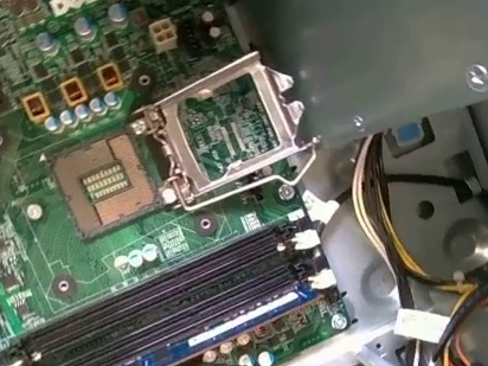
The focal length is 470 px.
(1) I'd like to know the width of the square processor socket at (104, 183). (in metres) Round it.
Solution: 0.04 metres
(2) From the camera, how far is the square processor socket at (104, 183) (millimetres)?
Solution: 225 millimetres
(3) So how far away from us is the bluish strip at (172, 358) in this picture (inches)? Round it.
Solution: 8 inches
